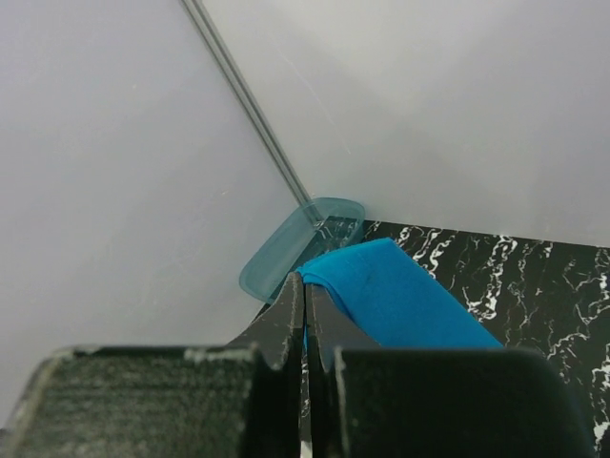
> farther from camera: point <448, 143> or point <343, 190>?
point <343, 190>
> Say the depth of point <17, 233>. In m, please. Just the number.
0.638
> What's the camera's distance to point <589, 143> in m? Just the number.
0.576
> is the camera less than 2 m away from point <152, 248>
(Y/N)
Y.
> What's the as-the-crow-flies distance from point <343, 190> to point <455, 241> in m? Just the number.
0.317
> what is distance of point <455, 241> to the camera
In m, please. Just the number.
0.866
> Range to point <83, 256> in m? Just the number.
0.715
